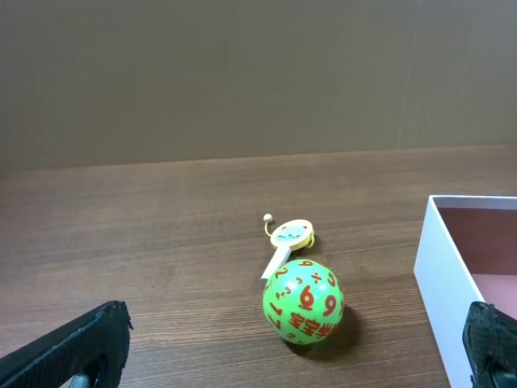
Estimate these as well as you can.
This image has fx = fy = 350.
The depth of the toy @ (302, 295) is 257 mm.
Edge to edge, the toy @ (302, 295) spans 62 mm.
